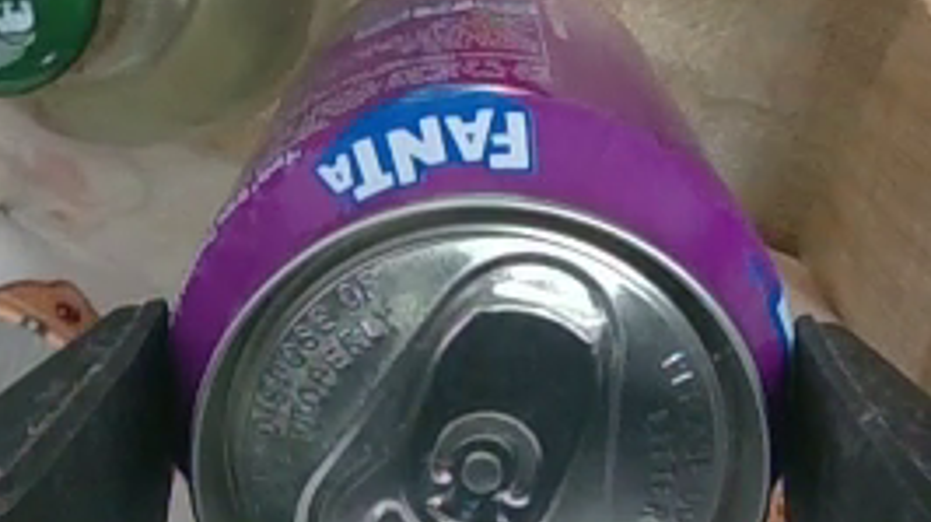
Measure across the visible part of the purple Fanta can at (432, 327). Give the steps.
Actual span ~ 5.8 cm
Endpoints: (226, 212), (761, 511)
Apparent span = sqrt((761 - 226)**2 + (511 - 212)**2) = 613 px
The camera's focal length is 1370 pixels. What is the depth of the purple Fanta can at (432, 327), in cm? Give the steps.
Depth = focal length * actual span / apparent span = 1370 * 5.8 / 613 = 13.0 cm
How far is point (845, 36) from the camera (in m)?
0.320
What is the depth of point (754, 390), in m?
0.126
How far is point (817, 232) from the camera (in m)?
0.303
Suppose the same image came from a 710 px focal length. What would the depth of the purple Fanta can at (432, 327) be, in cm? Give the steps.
Depth = focal length * actual span / apparent span = 710 * 5.8 / 613 = 6.7 cm
